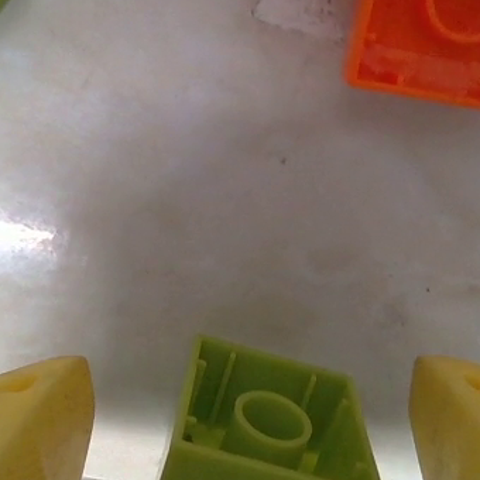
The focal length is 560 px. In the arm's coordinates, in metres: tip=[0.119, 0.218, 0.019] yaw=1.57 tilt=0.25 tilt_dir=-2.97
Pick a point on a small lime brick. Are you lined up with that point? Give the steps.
Small lime brick: pixel (271, 428)
Going straight down, the gripper lands at: (252, 383)
Error right in the image ≈ 0.004 m
Error up in the image ≈ -0.008 m
Image right, in the arm's axes = (cos(yaw), sin(yaw)) = (cos(1.57), sin(1.57)) = (0.001, 1.000)
Image up, in the arm's axes = (-sin(yaw), cos(yaw)) = (-1.000, 0.001)
Move = error right · image right + error up · image up = 0.004 · (0.001, 1.000) + (-0.008) · (-1.000, 0.001) = (0.008, 0.004) m
Target = tip + move = (0.119, 0.218) + (0.008, 0.004) = (0.127, 0.222) m
Length of the move = √(0.008² + 0.004²) = 0.009 m
Lined up (within 0.02 m)? 0.009 < 0.02, so yes
